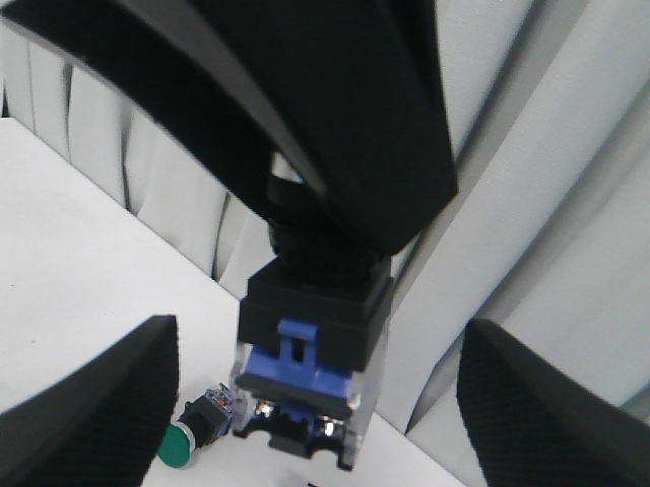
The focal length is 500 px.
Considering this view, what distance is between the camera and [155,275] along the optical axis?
56.6cm

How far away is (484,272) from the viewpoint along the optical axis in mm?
428

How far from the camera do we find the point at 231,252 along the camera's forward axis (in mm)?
613

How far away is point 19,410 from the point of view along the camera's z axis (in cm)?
7.4

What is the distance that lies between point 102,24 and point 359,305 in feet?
0.23

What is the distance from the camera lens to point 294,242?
0.11 m

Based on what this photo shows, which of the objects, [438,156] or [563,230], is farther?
[563,230]

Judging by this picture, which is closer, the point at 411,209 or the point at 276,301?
the point at 411,209

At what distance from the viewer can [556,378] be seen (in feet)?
0.29

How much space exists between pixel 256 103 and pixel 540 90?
33.8 cm

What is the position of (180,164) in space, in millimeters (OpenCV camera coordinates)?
(-171, -81, 606)

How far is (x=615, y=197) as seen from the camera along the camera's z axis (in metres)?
0.36

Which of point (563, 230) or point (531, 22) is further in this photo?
point (563, 230)

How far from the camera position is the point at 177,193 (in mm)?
629

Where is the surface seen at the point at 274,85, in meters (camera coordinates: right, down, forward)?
(-0.006, -0.019, 0.064)

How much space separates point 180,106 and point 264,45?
4.6 cm

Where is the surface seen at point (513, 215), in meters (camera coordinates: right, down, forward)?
(0.151, -0.013, 0.396)

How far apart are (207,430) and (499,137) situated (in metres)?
0.34

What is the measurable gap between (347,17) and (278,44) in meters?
0.01

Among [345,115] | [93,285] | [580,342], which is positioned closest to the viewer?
[345,115]

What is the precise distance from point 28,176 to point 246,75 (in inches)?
25.69

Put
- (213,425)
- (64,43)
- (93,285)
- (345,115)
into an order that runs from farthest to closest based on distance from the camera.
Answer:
1. (93,285)
2. (213,425)
3. (64,43)
4. (345,115)

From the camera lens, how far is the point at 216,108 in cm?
10.5
